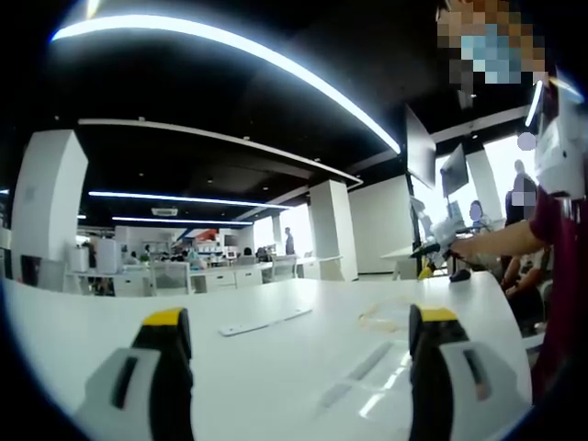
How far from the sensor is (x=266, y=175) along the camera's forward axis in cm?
513.9

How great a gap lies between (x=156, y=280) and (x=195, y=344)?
209.3 centimetres

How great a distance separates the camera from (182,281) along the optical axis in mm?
1945

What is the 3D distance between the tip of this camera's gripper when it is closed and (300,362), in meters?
0.26

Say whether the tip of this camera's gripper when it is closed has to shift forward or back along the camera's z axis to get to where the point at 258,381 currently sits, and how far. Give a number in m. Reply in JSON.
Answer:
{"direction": "forward", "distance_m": 0.089}

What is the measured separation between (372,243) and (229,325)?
5647 millimetres

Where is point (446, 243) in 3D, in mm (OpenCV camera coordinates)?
(457, 74, 449)

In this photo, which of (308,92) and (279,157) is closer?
(308,92)

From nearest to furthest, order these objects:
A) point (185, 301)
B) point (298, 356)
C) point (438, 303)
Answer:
point (298, 356), point (438, 303), point (185, 301)

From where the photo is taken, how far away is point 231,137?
2.80 metres

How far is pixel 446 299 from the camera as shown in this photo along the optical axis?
41.3cm

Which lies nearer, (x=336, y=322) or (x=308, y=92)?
(x=336, y=322)

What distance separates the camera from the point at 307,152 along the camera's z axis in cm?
415.9

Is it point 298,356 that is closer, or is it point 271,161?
point 298,356

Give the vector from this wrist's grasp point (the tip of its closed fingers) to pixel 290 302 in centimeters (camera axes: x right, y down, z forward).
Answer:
(-2.2, 27.7, 58.1)

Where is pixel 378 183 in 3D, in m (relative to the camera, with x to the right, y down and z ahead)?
(2.576, -1.138, 5.566)

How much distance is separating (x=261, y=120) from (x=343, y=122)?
1.50 meters

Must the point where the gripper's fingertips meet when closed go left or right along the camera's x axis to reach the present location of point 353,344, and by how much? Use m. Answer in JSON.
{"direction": "right", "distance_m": 0.117}

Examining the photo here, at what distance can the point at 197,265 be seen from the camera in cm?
330.3

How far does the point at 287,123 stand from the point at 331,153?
1532 mm

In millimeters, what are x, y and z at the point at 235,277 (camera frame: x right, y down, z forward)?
(-890, 834, 2598)

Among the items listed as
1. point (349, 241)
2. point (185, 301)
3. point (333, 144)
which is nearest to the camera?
point (185, 301)

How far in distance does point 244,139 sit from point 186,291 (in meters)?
2.50

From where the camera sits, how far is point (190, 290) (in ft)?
6.46

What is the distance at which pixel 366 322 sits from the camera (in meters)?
0.42

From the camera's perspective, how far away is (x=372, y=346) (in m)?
0.29

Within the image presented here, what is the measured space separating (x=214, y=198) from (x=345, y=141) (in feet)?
14.79
